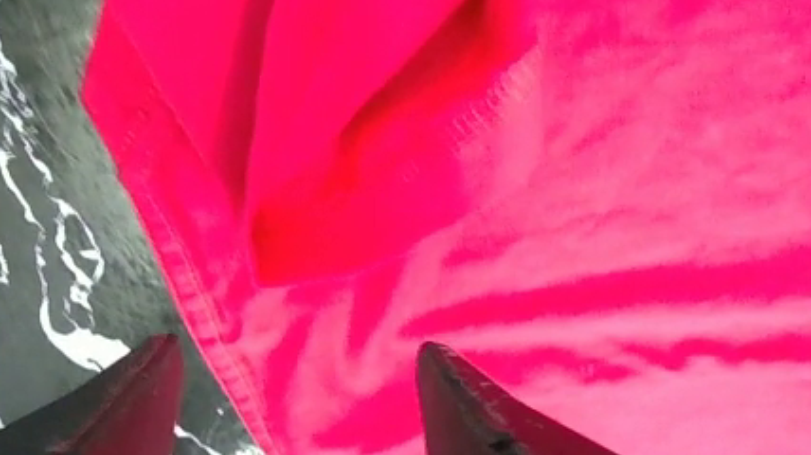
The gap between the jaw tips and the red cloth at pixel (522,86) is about 0.073 metres.
